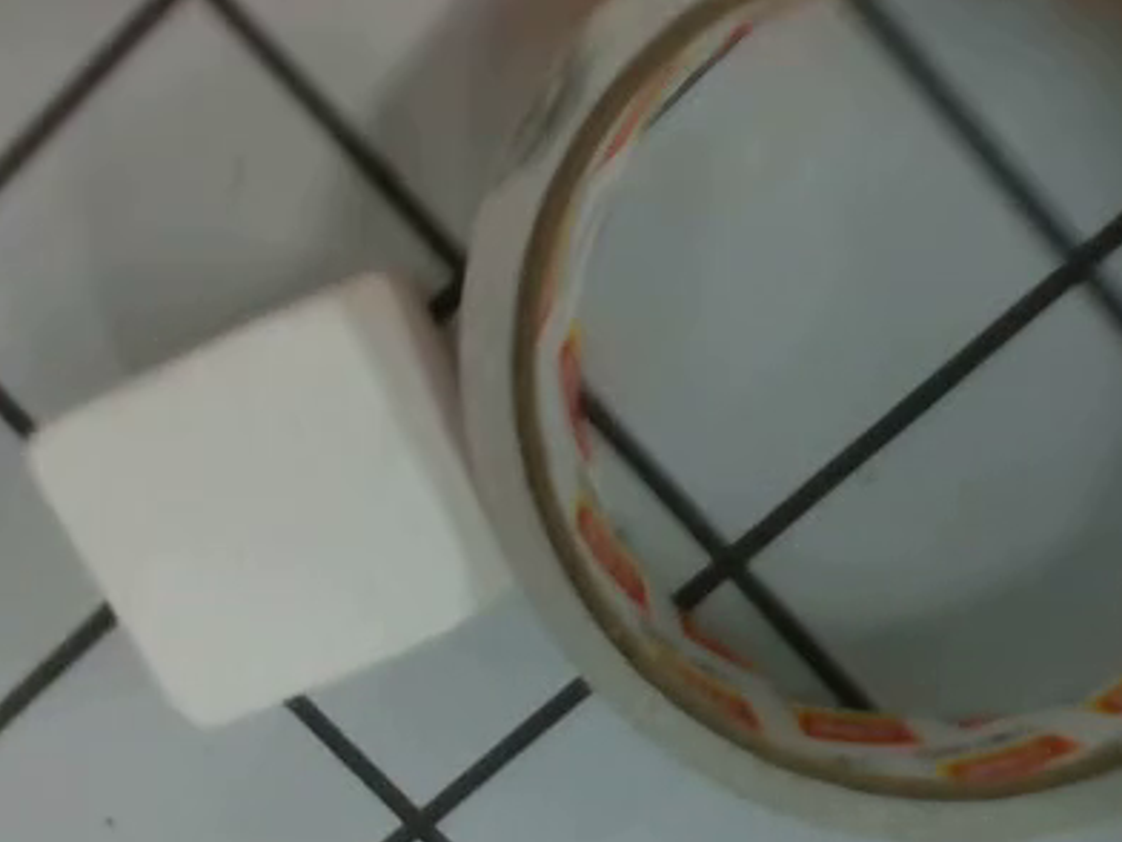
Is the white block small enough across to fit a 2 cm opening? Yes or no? no
